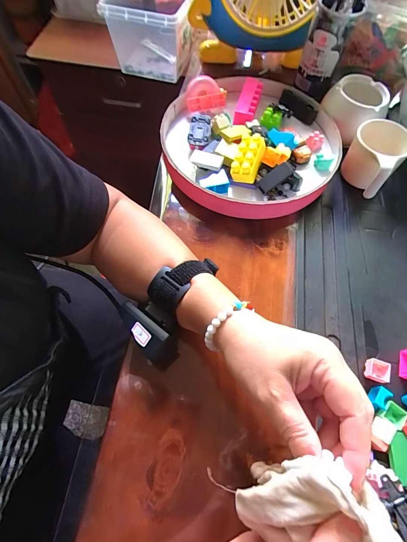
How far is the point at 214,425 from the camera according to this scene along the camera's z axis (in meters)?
0.291

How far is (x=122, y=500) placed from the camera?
264mm

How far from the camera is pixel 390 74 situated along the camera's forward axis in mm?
497

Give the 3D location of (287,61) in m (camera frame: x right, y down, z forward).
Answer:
(0.160, -0.398, 0.552)

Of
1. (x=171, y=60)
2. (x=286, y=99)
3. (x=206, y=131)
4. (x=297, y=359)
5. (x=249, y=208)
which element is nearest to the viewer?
(x=297, y=359)

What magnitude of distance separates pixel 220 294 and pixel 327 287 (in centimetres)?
18.8

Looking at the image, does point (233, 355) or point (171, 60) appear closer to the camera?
point (233, 355)

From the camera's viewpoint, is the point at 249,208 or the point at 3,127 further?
the point at 249,208

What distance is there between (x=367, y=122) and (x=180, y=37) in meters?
0.383

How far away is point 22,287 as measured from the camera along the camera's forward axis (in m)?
0.256

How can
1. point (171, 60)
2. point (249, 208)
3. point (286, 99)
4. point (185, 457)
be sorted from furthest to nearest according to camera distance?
point (171, 60) → point (286, 99) → point (249, 208) → point (185, 457)

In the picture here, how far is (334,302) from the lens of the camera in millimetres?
371

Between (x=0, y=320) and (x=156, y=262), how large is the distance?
0.138 metres

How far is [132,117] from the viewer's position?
734mm

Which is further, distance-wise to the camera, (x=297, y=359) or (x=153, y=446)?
(x=153, y=446)

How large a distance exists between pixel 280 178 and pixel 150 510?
0.388 m

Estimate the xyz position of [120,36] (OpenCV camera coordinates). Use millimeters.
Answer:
(-182, -517, 640)

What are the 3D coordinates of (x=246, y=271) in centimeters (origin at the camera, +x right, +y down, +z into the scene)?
(5.5, 0.1, 36.8)

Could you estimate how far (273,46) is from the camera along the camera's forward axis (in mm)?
520

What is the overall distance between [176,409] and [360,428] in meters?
0.174

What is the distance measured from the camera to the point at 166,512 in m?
0.259

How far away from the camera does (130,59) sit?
63.5 centimetres

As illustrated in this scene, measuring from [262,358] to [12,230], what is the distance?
0.730ft
